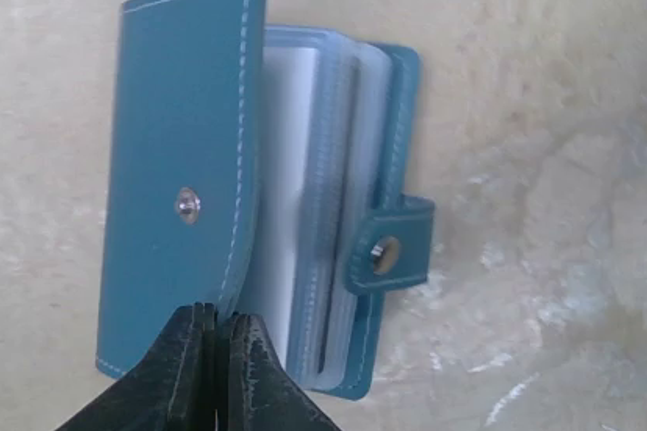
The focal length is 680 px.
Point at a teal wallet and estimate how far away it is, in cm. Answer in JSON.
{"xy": [296, 217], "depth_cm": 17.0}
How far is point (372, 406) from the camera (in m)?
0.211
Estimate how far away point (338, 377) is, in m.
0.188
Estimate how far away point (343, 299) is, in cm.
18.1
